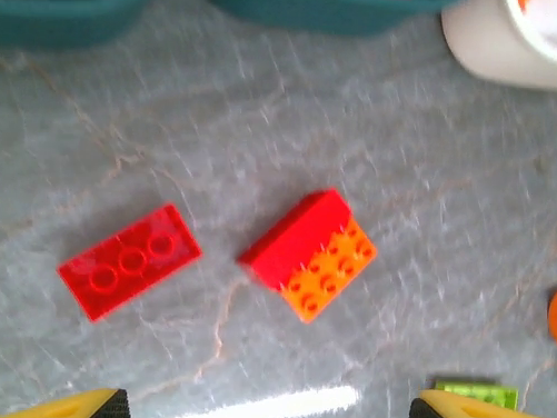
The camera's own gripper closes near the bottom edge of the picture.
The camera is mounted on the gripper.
### Identify whether the red lego at (133, 259) is left or right of the gripper in the image. Return JSON.
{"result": "left"}

### from the fingertips, is the lime green lego at (485, 391) under 5.8 in away
Return JSON.
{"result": false}

### What is the forward (approach-axis) distance from the jaw tips to the red lego at (133, 259) (inches)? A rough figure will do. Return JSON.
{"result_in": 5}

